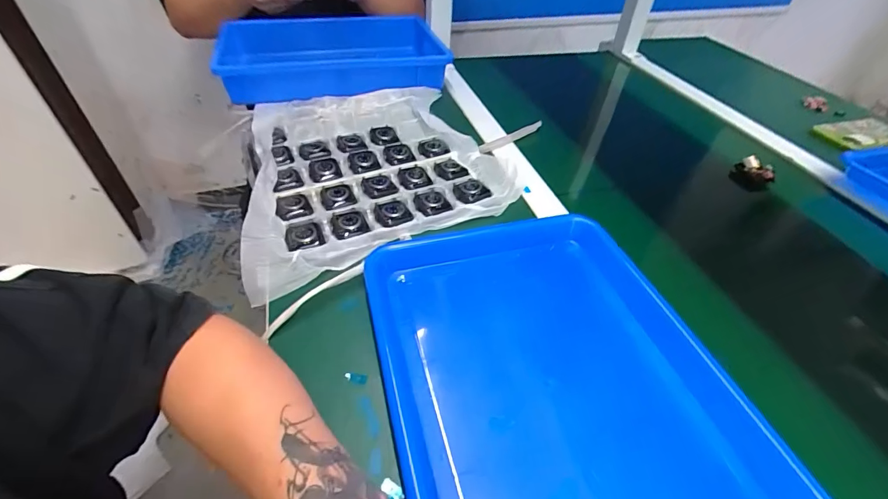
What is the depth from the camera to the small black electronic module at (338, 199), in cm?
48.8
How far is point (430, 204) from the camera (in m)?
0.484
